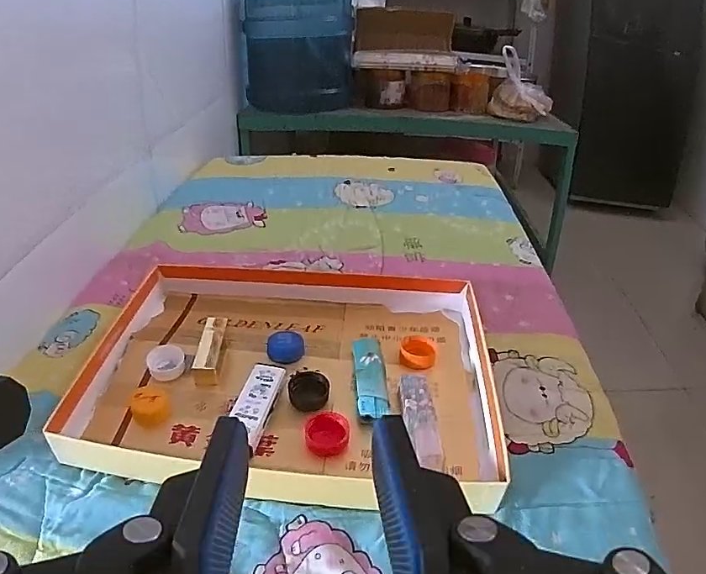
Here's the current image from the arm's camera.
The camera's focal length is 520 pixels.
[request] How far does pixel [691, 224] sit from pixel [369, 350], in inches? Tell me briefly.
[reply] The vector from pixel [369, 350] to pixel [691, 224] has a length of 91.4in.
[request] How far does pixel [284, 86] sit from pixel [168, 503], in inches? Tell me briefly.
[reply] The vector from pixel [168, 503] to pixel [284, 86] has a length of 46.9in.
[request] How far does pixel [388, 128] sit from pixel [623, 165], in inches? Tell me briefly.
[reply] The vector from pixel [623, 165] to pixel [388, 128] has a length of 56.3in.
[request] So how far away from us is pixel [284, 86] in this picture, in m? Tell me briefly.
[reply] Seen from the camera, pixel [284, 86] lies at a depth of 1.151m.
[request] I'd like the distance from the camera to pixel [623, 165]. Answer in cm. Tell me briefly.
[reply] Pixel [623, 165] appears at a camera distance of 202.2cm.
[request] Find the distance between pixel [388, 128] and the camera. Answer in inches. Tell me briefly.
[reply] Pixel [388, 128] sits 45.3in from the camera.
